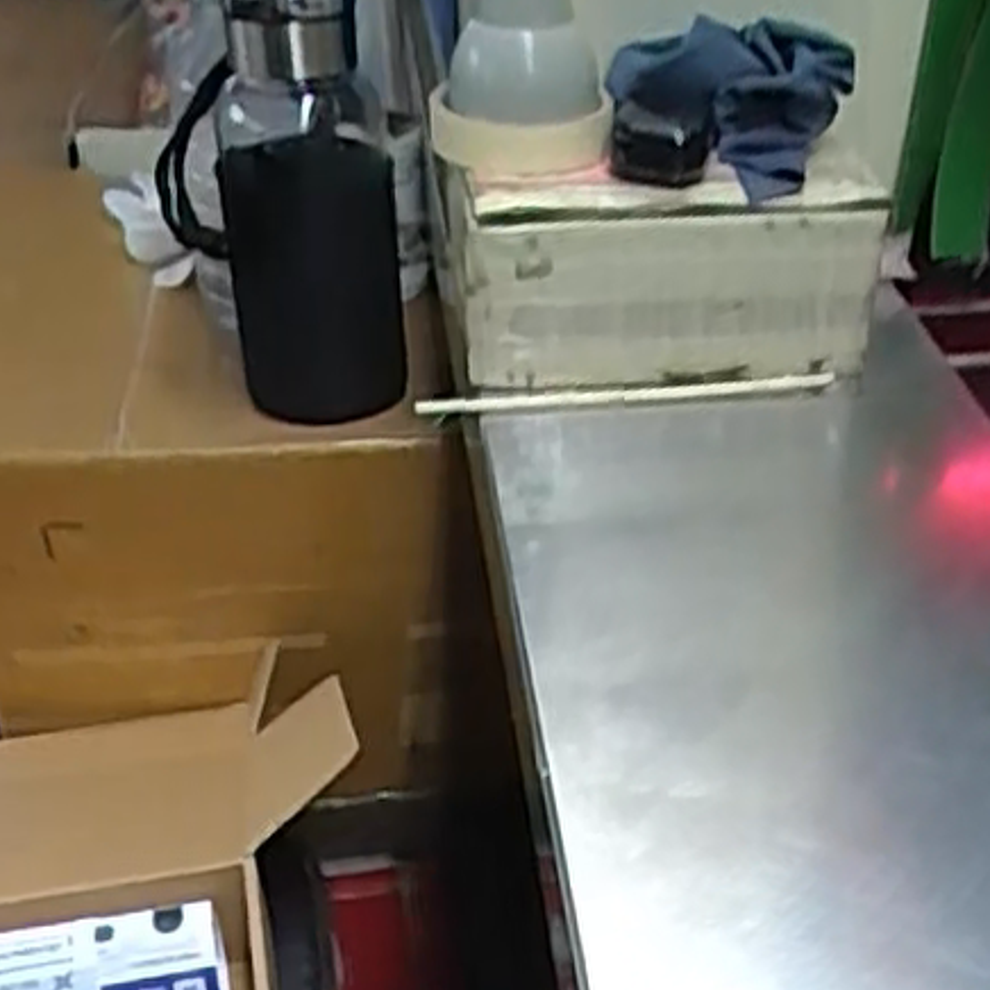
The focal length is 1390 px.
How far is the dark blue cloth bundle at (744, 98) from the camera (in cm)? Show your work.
Edges: (619, 47), (814, 149)
Physical span ≈ 9.8 cm
Span in the image = sqrt((814 - 619)^2 + (149 - 47)^2) = 220 px
Distance from the camera = focal length * physical span / span in the image = 1390 * 9.8 / 220 = 61.9 cm
